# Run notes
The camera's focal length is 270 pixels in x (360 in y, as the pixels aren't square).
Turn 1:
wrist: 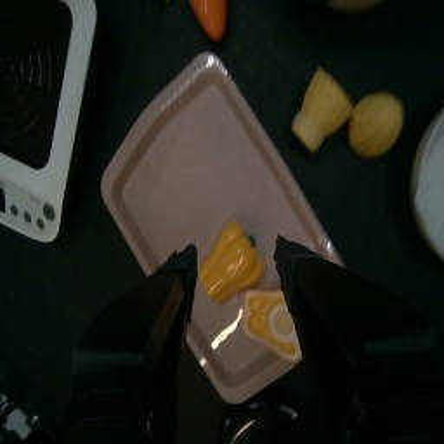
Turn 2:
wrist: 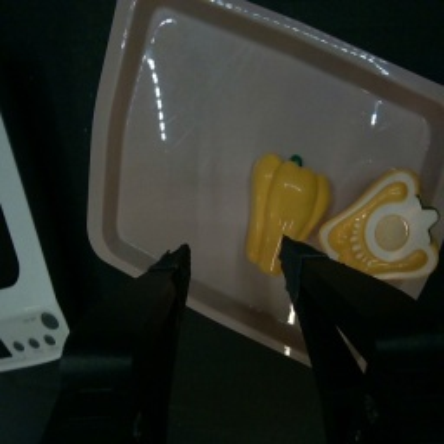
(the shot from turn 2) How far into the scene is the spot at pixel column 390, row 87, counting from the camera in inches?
7
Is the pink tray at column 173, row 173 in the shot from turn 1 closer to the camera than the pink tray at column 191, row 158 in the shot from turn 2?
No.
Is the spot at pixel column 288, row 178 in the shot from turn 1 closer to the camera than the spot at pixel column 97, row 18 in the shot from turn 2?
No.
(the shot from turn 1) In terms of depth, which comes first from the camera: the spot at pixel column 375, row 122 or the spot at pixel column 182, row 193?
spot at pixel column 375, row 122
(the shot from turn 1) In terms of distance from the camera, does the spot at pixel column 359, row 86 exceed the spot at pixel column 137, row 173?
No.
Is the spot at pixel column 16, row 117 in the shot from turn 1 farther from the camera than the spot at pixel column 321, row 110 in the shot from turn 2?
Yes.
